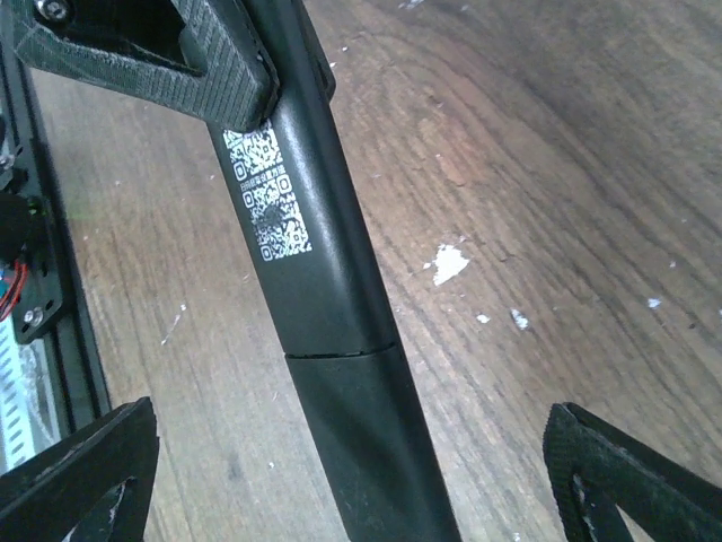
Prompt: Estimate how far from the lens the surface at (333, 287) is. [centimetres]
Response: 10.3 centimetres, roughly.

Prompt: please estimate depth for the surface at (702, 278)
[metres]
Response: The camera is 0.172 metres from the surface at (702, 278).

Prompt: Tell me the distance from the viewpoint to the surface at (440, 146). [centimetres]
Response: About 23.4 centimetres from the camera.

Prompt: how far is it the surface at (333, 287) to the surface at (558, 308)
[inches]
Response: 5.2 inches

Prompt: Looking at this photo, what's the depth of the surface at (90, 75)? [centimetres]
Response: Around 11.2 centimetres.

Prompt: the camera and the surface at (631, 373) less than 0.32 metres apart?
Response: Yes

